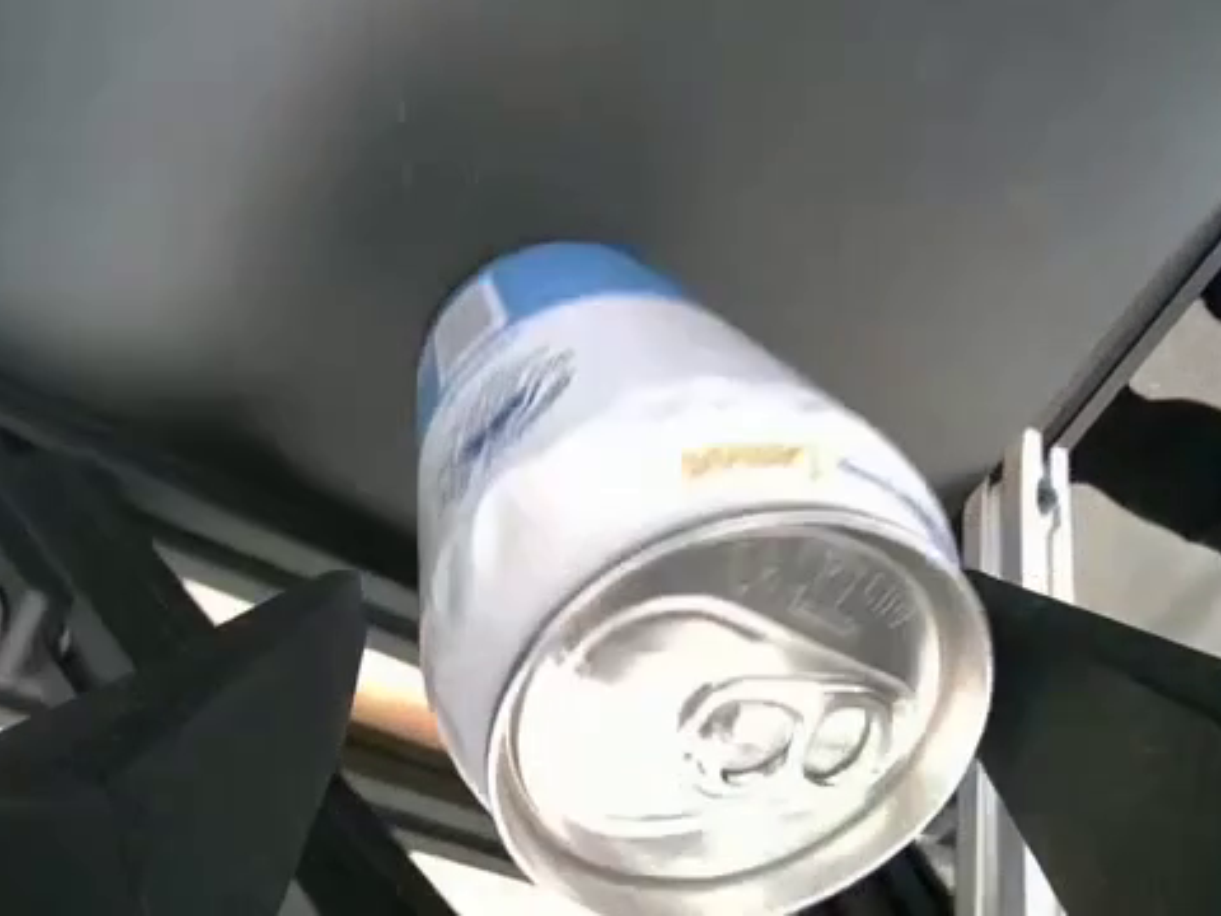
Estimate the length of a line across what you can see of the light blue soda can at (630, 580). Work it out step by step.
Actual size ≈ 5.9 cm
Edges: (423, 580), (967, 580)
Apparent size = 967 − 423 = 544 px
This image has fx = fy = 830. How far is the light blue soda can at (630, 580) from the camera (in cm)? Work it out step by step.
Depth = focal length × actual size / apparent size = 830 × 5.9 / 544 = 9.0 cm
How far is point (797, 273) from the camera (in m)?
0.194
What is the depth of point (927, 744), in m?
0.093
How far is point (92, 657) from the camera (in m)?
0.125
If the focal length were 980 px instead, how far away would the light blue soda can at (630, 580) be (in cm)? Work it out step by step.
Depth = focal length × actual size / apparent size = 980 × 5.9 / 544 = 10.6 cm
